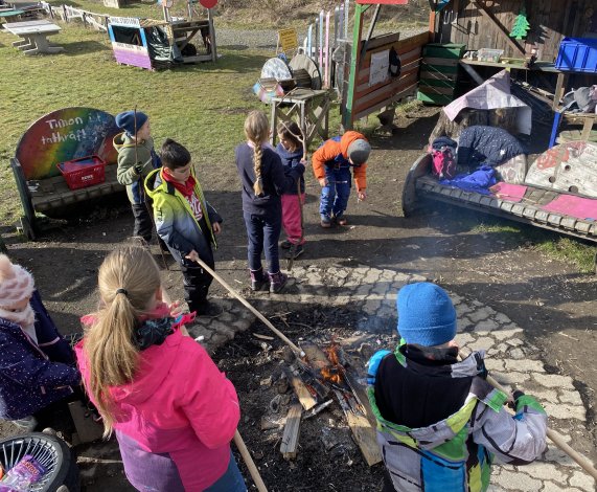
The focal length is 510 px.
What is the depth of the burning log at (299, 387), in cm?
417.2
